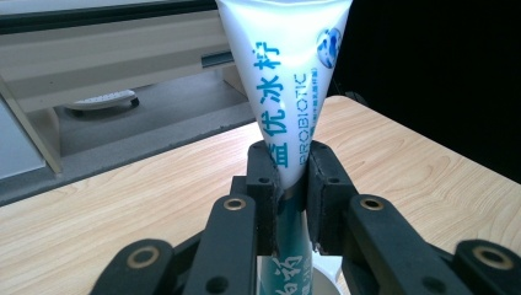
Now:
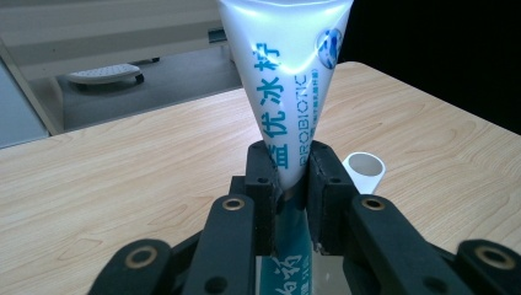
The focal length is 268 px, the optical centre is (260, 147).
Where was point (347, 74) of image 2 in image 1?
[333, 109]
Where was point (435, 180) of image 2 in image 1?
[412, 219]
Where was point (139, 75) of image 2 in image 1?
[134, 99]
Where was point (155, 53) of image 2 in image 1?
[150, 80]
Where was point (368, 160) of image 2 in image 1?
hidden
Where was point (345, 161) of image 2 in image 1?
hidden
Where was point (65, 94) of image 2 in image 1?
[61, 120]
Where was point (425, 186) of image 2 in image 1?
hidden
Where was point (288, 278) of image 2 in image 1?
moved
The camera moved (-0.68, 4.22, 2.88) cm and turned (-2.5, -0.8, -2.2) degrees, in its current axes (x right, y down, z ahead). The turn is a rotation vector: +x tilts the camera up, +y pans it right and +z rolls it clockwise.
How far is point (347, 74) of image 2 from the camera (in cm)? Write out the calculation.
In image 1: (333, 109)
Lens distortion: small
Corrected for the turn = (333, 109) rotated by (2.5, 0.8, 2.2) degrees = (339, 100)
Parallax in y = 100 - 74 = 26 px
Pixels from centre = 100 - 147 = -47 px
Depth = (focal length * move down - pixels from centre * move ahead) / parallax = (268 * 4.22 - (-47) * 2.88) / 26 = (1130.96 - (-135.36)) / 26 = 1266.32 / 26 = 48.7 cm
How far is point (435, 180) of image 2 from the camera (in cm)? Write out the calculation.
In image 1: (412, 219)
Lens distortion: small
Corrected for the turn = (412, 219) rotated by (2.5, 0.8, 2.2) degrees = (413, 213)
Parallax in y = 213 - 180 = 33 px
Pixels from centre = 213 - 147 = 66 px
Depth = (focal length * move down - pixels from centre * move ahead) / parallax = (268 * 4.22 - 66 * 2.88) / 33 = (1130.96 - 190.08) / 33 = 940.88 / 33 = 28.5 cm
